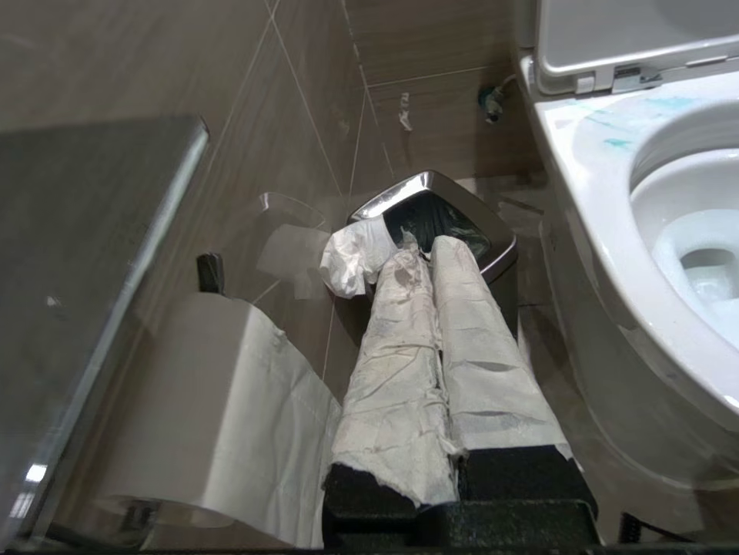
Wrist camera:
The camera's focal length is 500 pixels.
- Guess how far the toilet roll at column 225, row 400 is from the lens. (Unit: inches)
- 9.7 in
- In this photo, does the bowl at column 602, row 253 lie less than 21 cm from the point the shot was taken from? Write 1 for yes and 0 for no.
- 0
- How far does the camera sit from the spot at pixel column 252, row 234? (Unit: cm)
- 48.4 cm
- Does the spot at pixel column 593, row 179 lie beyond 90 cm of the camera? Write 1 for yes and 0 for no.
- 0
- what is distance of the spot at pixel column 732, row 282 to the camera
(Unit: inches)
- 24.9 in
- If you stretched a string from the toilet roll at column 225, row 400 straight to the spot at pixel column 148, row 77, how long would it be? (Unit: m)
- 0.230 m
